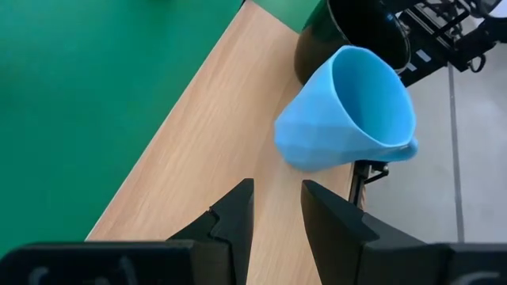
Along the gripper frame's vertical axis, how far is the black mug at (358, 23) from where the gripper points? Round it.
9 centimeters up
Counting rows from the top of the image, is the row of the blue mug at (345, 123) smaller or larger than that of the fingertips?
smaller
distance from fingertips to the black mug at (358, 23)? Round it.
27 centimeters
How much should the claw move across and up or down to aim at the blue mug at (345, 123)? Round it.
5 centimeters to the right, 1 centimeter up
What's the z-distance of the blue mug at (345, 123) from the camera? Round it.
18 centimeters
